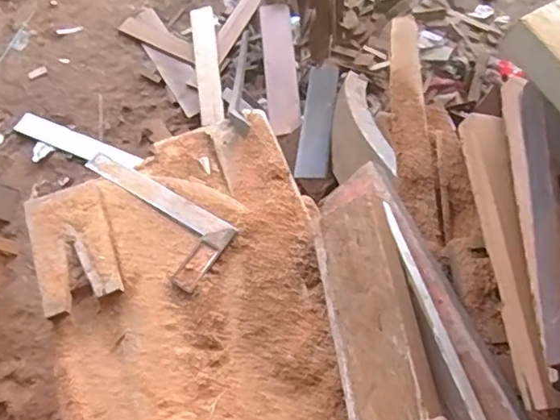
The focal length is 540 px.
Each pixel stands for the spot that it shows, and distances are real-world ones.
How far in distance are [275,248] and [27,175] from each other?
1155 millimetres

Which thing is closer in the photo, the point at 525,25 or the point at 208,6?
the point at 525,25

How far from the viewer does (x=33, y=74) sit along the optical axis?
1842 millimetres

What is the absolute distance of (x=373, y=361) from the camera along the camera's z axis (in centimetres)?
68.3

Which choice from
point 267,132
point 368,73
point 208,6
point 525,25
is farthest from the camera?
point 208,6

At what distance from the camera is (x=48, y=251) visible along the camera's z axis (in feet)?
2.730

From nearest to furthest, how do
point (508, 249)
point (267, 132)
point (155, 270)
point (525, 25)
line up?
point (525, 25) < point (508, 249) < point (155, 270) < point (267, 132)

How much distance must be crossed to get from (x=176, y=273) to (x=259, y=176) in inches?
8.25

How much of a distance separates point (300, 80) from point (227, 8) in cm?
41.7

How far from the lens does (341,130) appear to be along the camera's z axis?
139.6cm

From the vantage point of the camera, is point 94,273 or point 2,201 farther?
point 2,201

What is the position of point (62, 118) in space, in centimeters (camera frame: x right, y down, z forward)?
(-69.1, -29.2, 174.4)

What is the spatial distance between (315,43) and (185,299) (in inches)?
39.64

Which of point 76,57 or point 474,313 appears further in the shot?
point 76,57

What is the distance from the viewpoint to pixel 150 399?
0.744 meters

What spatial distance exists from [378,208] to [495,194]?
180 mm

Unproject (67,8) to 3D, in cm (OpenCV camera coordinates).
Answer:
(-74.9, -71.0, 193.4)

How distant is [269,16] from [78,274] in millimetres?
1165

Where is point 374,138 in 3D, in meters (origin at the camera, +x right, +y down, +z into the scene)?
(0.226, -0.172, 1.301)

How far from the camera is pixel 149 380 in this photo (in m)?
0.756

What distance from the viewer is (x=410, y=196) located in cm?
89.6

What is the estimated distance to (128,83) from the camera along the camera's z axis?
176.6 cm

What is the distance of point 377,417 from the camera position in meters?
0.656
